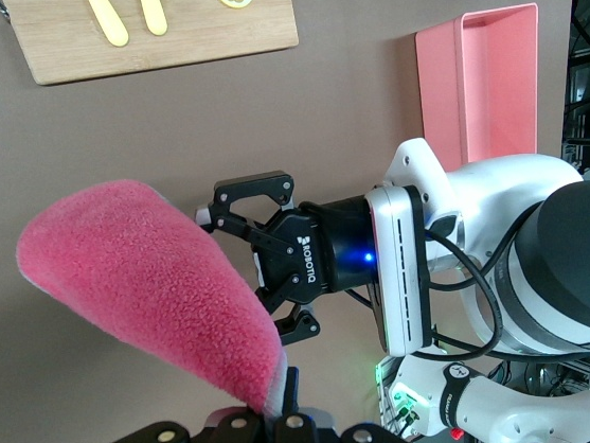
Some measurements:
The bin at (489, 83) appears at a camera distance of 88.2 centimeters.
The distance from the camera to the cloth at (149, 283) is 14.3 centimeters.
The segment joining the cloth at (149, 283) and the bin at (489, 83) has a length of 93.3 centimeters.
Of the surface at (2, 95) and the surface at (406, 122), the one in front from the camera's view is the surface at (2, 95).
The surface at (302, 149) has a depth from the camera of 64.2 centimeters.
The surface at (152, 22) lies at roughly 47.7 centimeters from the camera.
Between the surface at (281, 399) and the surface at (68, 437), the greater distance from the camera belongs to the surface at (68, 437).
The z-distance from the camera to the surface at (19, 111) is 43.0 centimeters.
